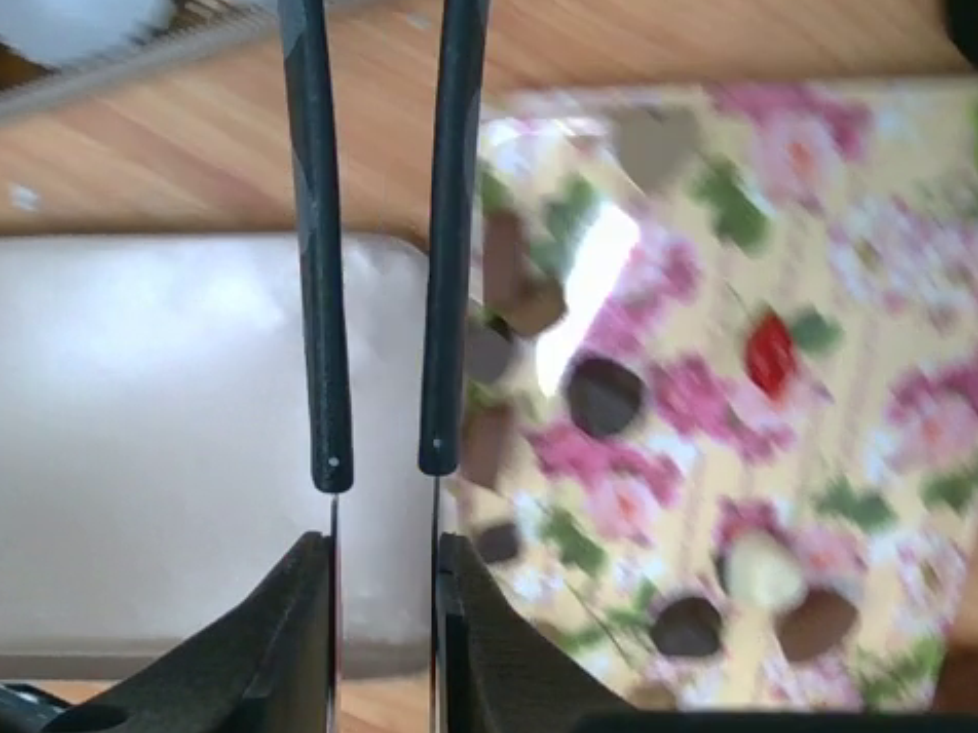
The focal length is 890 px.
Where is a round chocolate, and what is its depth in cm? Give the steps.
Pixel: (689, 623)
Opposite edges: (652, 627), (720, 627)
Apparent size = 720 - 652 = 68 px
True size ≈ 2.9 cm
Depth = focal length * true size / apparent size = 890 * 2.9 / 68 = 38.0 cm
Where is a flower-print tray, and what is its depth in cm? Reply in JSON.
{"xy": [792, 233], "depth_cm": 32.2}
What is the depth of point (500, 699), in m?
0.08
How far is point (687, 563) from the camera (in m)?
0.38
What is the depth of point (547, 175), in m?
0.32
